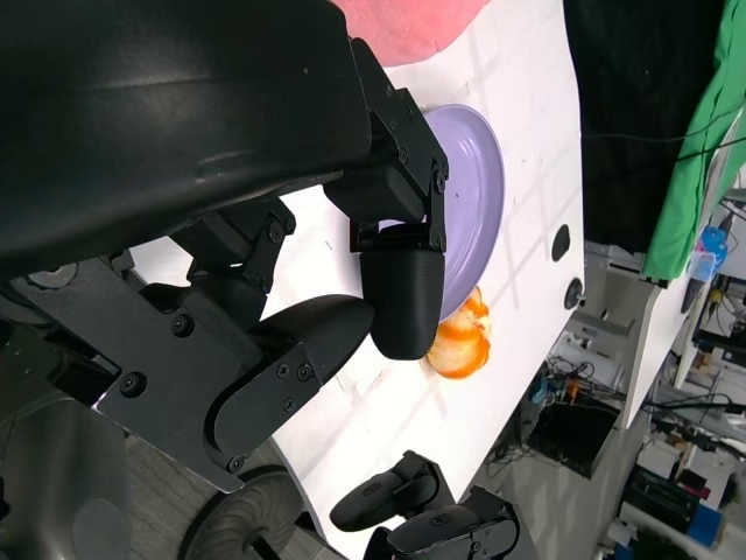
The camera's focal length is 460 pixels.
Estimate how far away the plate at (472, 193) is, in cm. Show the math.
Real size ≈ 17.6 cm
Edge pixels: (460, 105), (475, 286)
Size in the image = √((475 − 460)² + (286 − 105)²) = 182 px
Depth = focal length × real size ÷ size in the image = 460 × 17.6 ÷ 182 = 44.5 cm
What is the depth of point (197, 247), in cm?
11.6
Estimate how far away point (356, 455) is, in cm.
44.4
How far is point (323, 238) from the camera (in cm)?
33.8
